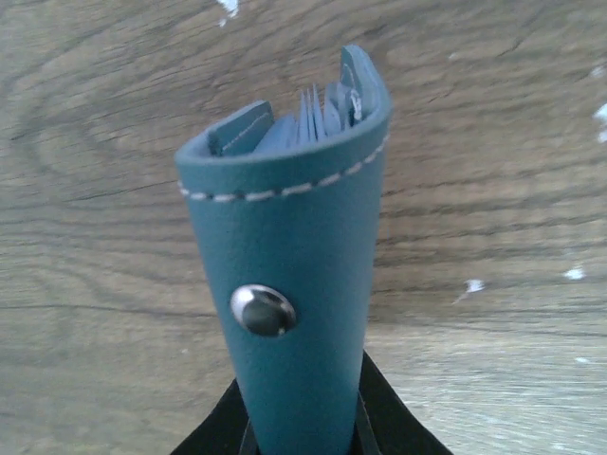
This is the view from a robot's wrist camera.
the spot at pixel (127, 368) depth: 0.19m
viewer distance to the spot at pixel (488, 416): 0.14m
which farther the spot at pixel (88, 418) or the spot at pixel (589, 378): the spot at pixel (88, 418)
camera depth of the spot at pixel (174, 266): 0.18m
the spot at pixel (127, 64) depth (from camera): 0.19m
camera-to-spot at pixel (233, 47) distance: 0.17m
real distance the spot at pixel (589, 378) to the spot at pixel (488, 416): 0.04m
